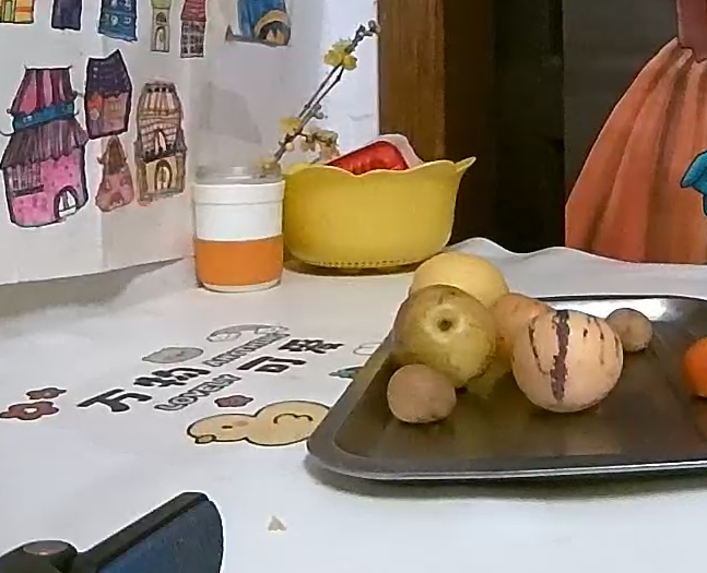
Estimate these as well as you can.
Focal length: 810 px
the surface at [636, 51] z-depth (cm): 101.4
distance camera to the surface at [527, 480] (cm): 28.8
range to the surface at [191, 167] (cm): 74.4
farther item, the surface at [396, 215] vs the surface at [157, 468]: surface at [396, 215]
